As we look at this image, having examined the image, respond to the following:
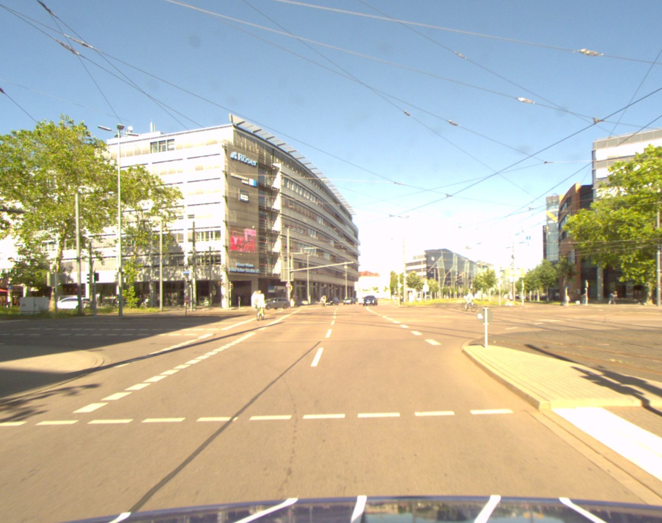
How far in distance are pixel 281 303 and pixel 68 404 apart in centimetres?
4405

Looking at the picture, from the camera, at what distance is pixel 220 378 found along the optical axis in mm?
8411

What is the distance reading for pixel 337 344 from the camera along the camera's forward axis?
13.0 meters

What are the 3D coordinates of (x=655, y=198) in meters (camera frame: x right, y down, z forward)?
(38.29, -7.40, 44.38)

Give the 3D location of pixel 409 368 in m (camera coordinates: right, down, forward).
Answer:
(1.77, 2.39, 8.52)

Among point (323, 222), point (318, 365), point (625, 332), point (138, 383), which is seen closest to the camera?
point (138, 383)

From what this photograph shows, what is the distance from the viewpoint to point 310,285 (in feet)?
227

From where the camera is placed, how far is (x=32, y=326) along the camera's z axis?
22.7m

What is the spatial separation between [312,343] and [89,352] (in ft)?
23.6

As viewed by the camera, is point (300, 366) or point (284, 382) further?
point (300, 366)

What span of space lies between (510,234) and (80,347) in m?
30.2

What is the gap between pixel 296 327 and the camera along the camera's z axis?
20007 millimetres

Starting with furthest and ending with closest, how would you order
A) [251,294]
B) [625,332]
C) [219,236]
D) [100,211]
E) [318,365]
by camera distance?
[251,294], [219,236], [100,211], [625,332], [318,365]

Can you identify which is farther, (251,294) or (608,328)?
(251,294)

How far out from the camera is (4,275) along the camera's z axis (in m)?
59.0

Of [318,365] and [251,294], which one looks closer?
[318,365]

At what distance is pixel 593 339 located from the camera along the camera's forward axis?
41.5 feet

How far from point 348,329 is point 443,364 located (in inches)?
377

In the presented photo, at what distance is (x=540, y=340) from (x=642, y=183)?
48.6 m

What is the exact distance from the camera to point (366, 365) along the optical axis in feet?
29.1

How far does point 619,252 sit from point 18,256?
91.8 meters

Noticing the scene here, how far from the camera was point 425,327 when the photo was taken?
60.0 feet

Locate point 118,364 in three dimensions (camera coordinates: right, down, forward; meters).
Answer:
(-5.68, 2.81, 10.92)
